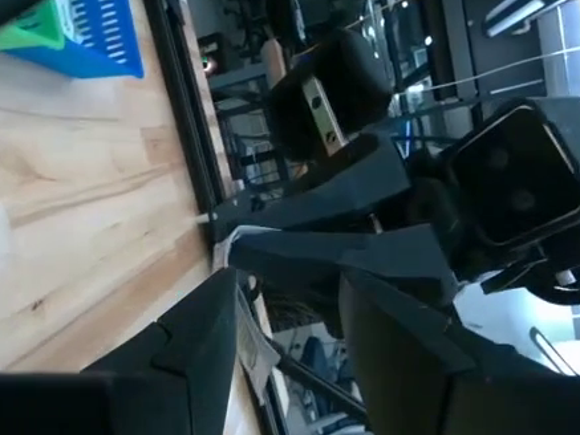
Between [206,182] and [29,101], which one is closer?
[29,101]

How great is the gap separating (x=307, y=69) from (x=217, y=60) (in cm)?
226.9

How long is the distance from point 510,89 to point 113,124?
4.20 m

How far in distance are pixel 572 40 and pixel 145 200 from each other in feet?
13.58

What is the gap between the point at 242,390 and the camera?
59.5 cm

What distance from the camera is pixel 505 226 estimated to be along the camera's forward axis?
17.6 centimetres

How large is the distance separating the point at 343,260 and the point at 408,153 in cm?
7.9

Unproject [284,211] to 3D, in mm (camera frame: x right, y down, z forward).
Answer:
(-2, -2, 148)

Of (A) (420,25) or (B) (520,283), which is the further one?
(A) (420,25)

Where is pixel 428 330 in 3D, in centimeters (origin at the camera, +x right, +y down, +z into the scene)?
(2.3, 1.9, 7.3)

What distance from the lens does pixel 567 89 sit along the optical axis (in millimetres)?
3625

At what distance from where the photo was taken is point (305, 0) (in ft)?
14.05

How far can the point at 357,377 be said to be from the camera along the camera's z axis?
0.10 m

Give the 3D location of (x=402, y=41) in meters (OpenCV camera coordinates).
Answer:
(1.083, -1.709, 4.262)

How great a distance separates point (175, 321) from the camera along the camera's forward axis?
0.07m

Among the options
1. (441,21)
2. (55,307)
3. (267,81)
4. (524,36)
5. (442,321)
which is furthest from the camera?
(441,21)

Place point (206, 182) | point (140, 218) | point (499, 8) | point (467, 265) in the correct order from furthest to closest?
point (499, 8)
point (206, 182)
point (140, 218)
point (467, 265)

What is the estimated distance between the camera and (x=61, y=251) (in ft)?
0.98

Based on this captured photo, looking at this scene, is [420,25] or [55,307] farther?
[420,25]

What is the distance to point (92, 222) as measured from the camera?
0.34 meters

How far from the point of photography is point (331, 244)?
14.8cm

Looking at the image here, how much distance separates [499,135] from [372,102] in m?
0.06

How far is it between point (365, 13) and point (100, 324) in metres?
4.54
